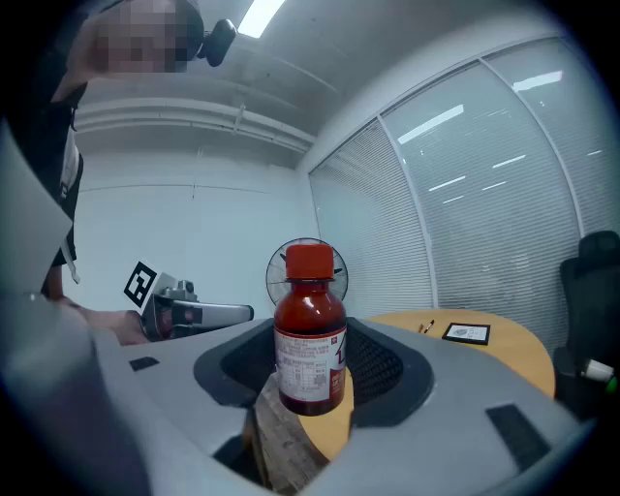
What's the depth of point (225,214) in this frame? 141.4cm
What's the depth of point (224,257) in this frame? 132.1cm
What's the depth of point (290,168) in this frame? 202.7cm
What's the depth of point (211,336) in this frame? 6.4cm
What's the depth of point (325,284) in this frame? 9.7cm
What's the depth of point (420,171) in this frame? 85.1cm
